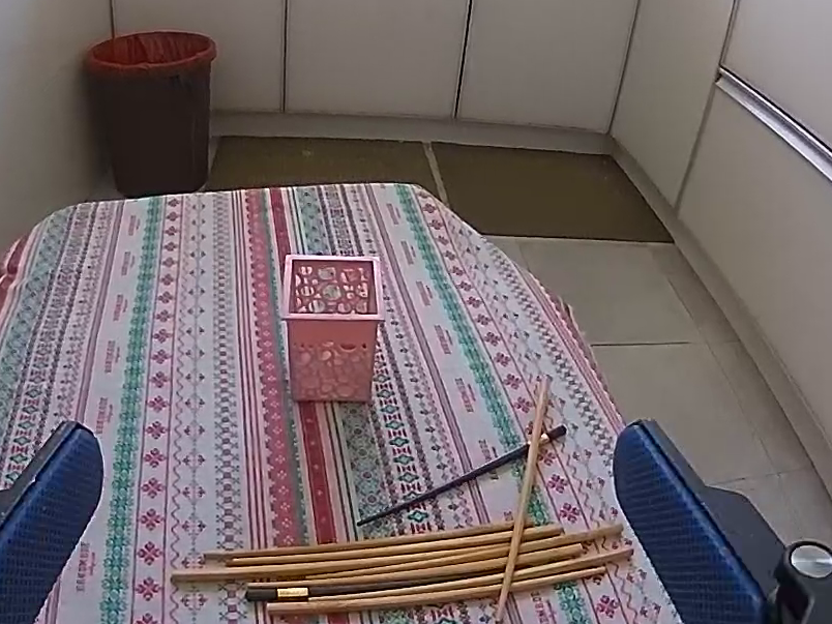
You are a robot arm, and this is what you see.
Q1. To get to the dark bin at 151,83 in this view, which way must the pink basket at 329,293 slide, left or right?
A: right B: left
A1. B

Q2. The dark bin at 151,83 is fixed in place; which horizontal direction should the black chopstick at 554,434 be shifted to reach it?
A: right B: left
A2. B

Q3. Is the width of the pink basket at 329,293 too great for fingers that open to 5 centimeters?
A: No B: Yes
A3. B

Q4. The dark bin at 151,83 is the target. Does the black chopstick at 554,434 need to go farther from the camera or closer to it to reach it? Select one.
A: closer B: farther
A4. B

Q5. depth check: moving the pink basket at 329,293 to the dark bin at 151,83, does it go closer to the camera or farther from it?
A: farther B: closer
A5. A

